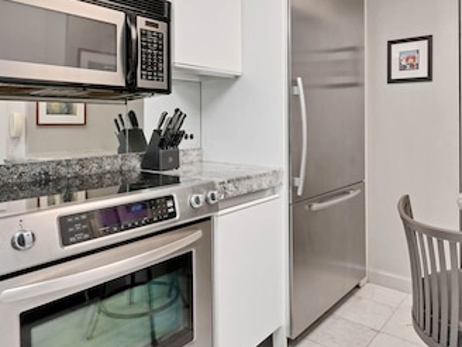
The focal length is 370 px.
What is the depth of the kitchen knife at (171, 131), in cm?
193.5
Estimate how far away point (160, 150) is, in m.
1.91
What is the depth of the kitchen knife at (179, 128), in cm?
194.9
